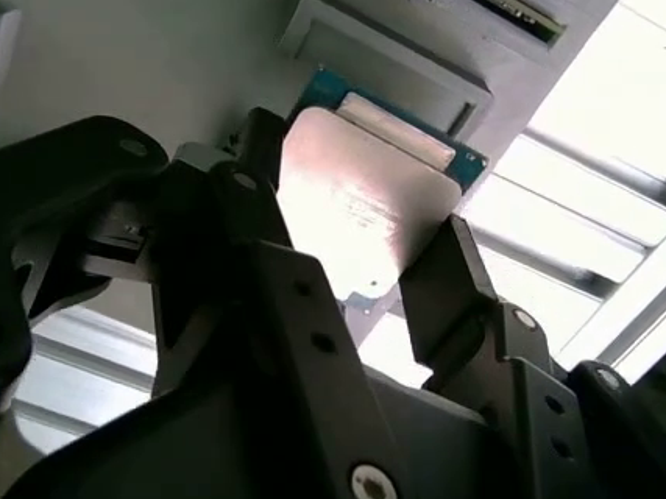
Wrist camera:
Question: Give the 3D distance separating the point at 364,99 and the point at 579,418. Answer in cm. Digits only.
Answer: 7.8

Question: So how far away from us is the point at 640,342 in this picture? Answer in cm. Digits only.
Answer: 23.6

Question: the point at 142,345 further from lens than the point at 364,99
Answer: yes

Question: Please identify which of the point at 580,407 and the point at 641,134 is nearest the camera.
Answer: point at 580,407

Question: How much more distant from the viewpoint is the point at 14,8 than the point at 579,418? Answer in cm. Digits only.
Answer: 6.3

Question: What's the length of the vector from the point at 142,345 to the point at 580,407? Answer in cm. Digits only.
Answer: 17.4

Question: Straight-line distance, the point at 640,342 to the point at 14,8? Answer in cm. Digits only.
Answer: 23.8

